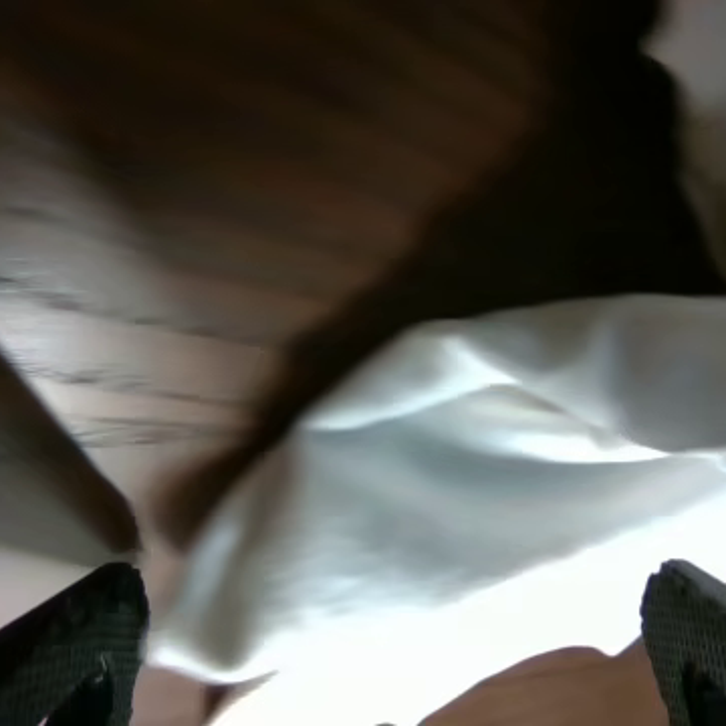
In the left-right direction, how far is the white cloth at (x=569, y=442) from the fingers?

Right by 2.7 centimeters.

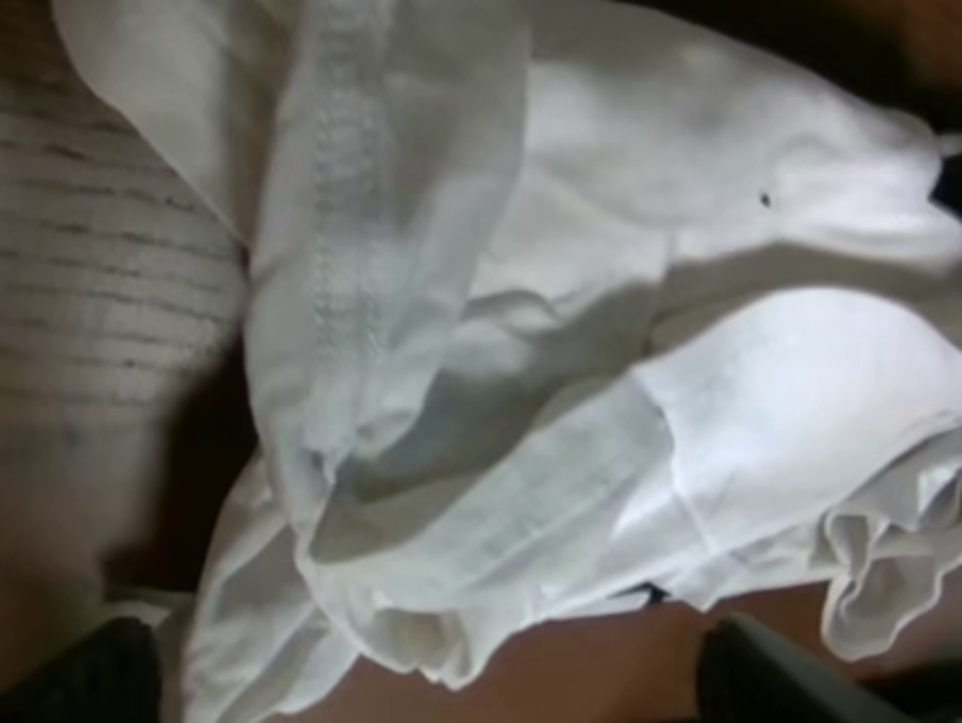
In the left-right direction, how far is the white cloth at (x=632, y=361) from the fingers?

Right by 4.1 centimeters.

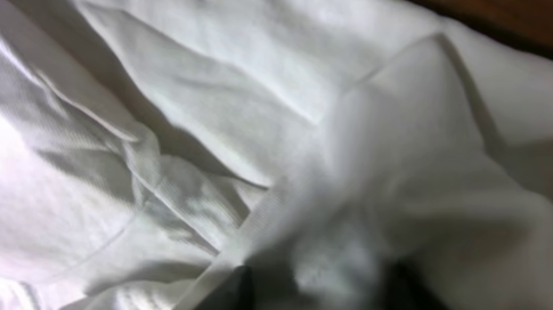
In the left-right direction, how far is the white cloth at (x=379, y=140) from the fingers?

Right by 1.3 centimeters.

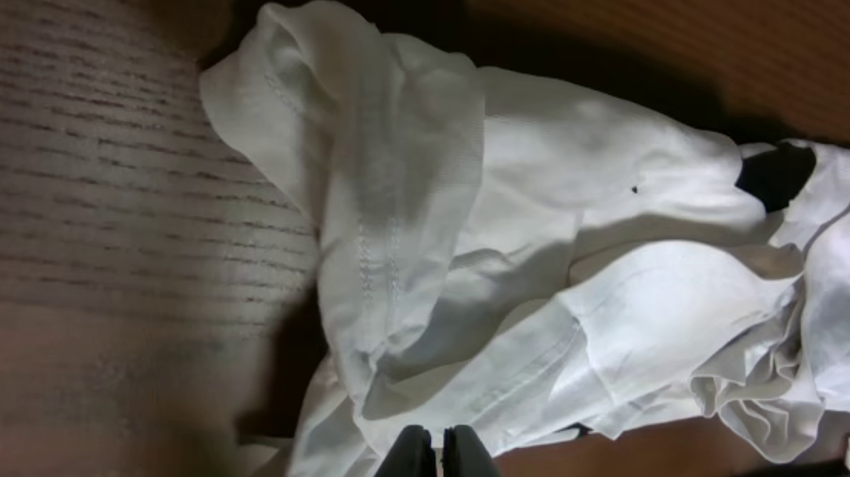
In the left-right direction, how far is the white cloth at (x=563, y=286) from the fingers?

Right by 4.2 centimeters.

